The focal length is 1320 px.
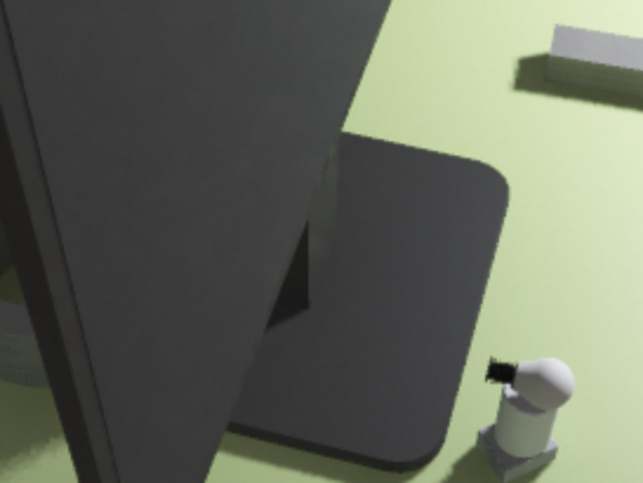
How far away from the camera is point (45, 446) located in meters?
0.685

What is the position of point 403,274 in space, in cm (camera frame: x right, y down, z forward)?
(4.6, 1.9, 74.4)

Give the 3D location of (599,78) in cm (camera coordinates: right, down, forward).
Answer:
(17.7, -10.3, 84.4)

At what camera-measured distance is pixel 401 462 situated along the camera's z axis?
668 mm

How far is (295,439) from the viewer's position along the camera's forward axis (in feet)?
2.221

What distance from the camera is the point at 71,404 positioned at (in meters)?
0.361

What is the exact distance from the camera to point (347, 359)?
708mm

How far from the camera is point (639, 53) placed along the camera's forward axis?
0.840 metres

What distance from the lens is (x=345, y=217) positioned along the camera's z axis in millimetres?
770

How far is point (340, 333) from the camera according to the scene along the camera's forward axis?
28.28 inches

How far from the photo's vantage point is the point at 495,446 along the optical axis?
66.9 cm

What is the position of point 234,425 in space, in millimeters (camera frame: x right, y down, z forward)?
(-45, 95, 683)
